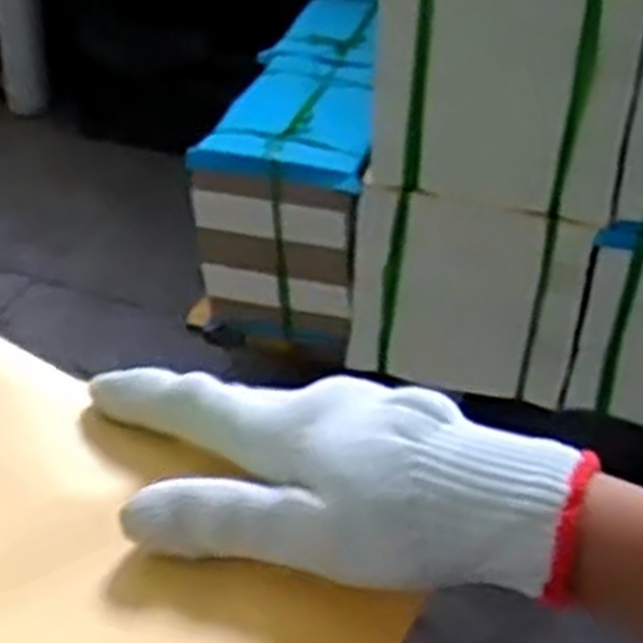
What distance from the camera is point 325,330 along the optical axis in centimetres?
191.4

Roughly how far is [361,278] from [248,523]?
4.916 feet

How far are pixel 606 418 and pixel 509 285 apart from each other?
0.307 m

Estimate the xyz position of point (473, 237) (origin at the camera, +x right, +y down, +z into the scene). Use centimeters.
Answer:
(24.4, -13.5, 178.4)

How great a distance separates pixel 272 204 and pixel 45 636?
1510mm

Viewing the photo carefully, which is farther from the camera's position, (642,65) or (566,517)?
(642,65)

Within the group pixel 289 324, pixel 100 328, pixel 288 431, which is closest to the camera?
pixel 288 431

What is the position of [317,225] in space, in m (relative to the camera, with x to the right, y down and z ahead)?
(-0.005, -0.153, 1.809)

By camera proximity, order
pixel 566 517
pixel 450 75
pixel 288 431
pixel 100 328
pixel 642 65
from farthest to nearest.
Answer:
pixel 100 328
pixel 450 75
pixel 642 65
pixel 288 431
pixel 566 517

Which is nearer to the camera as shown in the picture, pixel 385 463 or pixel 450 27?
pixel 385 463

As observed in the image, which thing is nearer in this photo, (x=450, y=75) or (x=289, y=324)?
(x=450, y=75)

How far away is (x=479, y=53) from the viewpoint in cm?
162.0

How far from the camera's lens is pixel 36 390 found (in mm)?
425

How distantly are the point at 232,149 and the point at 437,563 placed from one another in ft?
4.911

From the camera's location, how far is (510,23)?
156.6 cm

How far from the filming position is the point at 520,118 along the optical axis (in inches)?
64.34

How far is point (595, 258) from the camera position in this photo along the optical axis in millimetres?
1677

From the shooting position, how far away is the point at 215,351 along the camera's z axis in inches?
78.65

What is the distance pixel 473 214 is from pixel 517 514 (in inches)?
57.48

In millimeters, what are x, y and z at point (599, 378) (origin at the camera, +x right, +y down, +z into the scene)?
(462, 95, 1825)

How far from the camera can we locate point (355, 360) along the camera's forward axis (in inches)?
75.64

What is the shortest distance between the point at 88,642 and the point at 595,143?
1392 mm

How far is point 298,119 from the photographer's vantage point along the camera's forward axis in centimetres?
184.5
